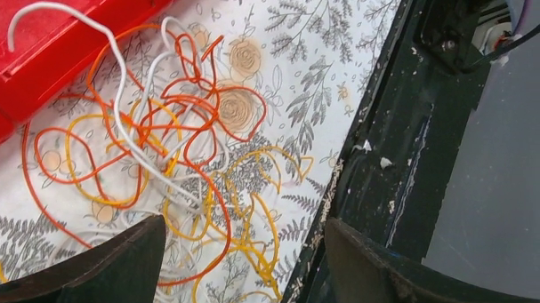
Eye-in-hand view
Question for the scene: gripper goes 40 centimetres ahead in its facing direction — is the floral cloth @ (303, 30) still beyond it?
No.
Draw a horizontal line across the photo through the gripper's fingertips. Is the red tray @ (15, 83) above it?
Yes.
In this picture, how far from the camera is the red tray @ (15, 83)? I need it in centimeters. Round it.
Around 17 centimetres.
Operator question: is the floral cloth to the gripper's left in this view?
No.
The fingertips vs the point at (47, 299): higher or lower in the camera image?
Higher.
